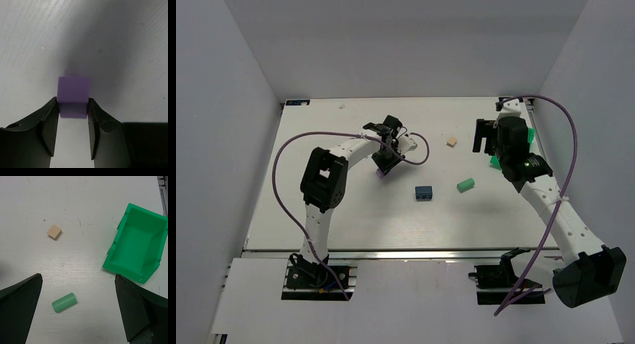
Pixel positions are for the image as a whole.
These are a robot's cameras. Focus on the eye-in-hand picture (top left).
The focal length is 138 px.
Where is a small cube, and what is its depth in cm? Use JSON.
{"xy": [73, 96], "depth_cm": 13.2}
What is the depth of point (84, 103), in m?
0.13
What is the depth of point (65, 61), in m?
0.14
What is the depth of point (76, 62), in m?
0.14
